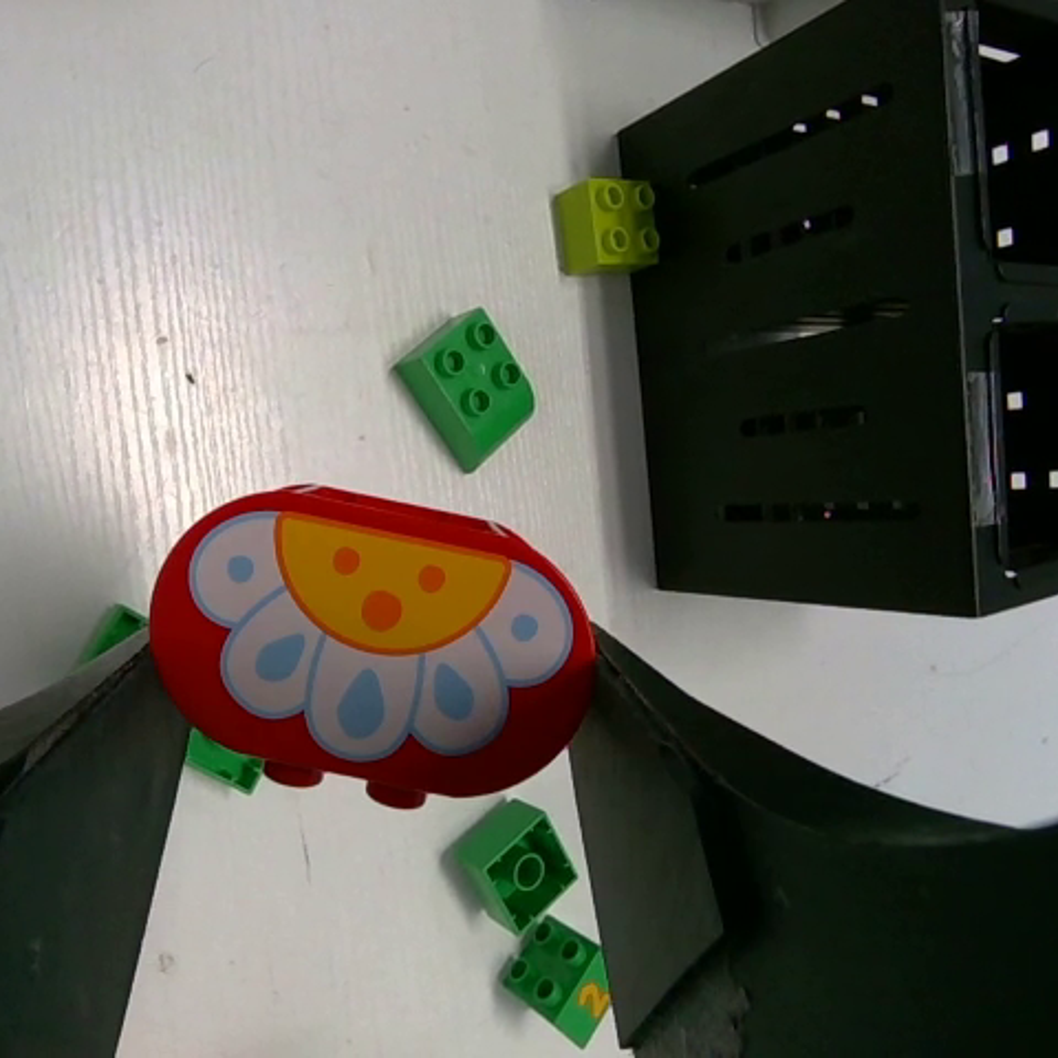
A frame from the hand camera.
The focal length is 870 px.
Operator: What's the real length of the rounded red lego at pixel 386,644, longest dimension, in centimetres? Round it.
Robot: Looks like 6 centimetres.
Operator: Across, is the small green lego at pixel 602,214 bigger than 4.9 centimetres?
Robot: no
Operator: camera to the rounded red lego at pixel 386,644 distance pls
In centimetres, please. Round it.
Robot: The rounded red lego at pixel 386,644 sits about 12 centimetres away.
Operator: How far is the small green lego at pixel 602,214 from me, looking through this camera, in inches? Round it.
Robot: Maybe 13 inches.
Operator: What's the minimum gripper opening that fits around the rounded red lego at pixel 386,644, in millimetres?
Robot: Best guess: 39 millimetres.
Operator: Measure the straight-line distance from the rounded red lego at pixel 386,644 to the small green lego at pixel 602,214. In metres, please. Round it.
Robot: About 0.25 metres apart.
